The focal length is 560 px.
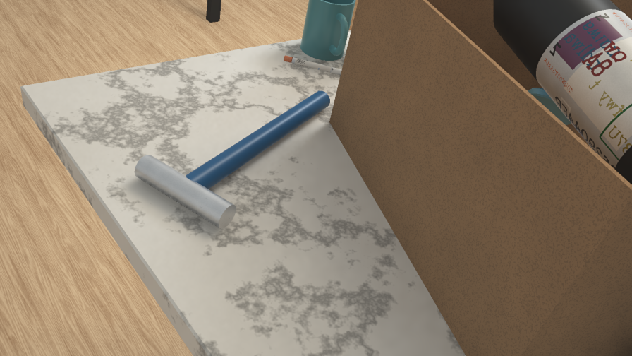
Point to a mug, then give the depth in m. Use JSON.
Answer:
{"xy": [326, 28], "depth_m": 0.844}

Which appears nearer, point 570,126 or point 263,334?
point 263,334

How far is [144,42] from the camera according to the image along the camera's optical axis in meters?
2.363

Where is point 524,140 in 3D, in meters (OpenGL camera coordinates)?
(0.149, 0.027, -0.401)

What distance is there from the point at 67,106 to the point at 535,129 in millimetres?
521

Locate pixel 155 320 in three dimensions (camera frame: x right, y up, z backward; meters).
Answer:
(-0.377, -0.334, -1.314)

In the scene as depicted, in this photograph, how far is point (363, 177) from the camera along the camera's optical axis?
0.651 m

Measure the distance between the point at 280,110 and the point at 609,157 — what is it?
41.2 cm

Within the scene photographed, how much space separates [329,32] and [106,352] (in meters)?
0.858

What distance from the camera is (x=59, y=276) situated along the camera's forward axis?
1359 mm

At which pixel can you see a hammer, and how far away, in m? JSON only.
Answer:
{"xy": [224, 164], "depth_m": 0.589}

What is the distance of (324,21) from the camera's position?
0.839m

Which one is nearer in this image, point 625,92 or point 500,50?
point 625,92

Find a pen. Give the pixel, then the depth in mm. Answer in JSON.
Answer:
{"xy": [312, 65], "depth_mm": 843}

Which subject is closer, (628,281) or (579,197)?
(579,197)

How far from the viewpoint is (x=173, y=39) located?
2.430 metres

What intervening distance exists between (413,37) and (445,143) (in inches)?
4.41

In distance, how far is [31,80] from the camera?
1.986 m

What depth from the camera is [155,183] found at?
558mm

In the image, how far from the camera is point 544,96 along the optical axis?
52.2 cm
